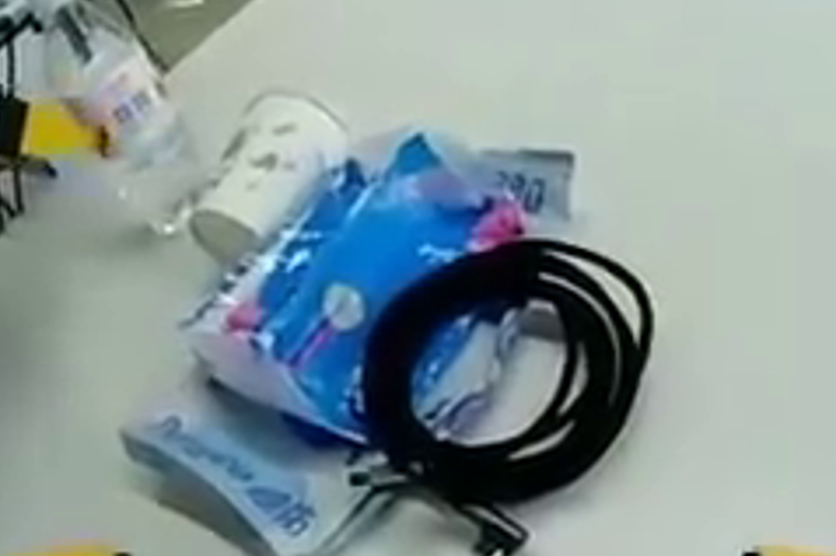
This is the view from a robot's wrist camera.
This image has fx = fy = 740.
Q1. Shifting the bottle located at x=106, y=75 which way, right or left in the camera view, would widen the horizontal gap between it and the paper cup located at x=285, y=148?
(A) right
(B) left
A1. B

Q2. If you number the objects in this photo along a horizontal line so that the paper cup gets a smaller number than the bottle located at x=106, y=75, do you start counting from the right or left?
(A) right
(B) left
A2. A

